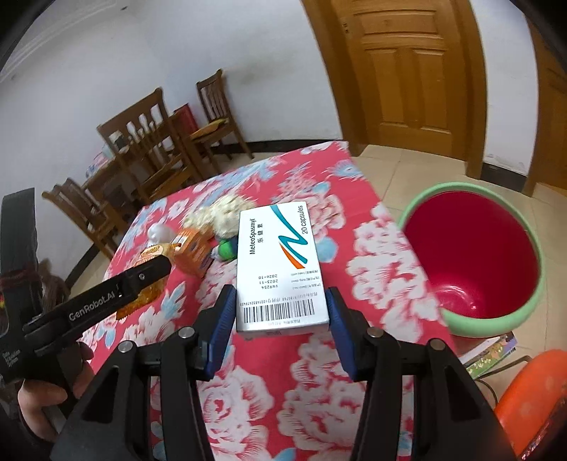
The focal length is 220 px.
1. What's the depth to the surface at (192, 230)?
About 0.271 m
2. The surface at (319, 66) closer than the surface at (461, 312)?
Nope
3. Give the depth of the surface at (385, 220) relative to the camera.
About 0.248 m
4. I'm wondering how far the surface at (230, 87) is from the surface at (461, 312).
About 2.110 m
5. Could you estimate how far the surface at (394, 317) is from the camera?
About 0.166 m
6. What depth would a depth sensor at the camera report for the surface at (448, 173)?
About 1.022 m
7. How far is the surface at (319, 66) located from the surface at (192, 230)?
About 1.390 m
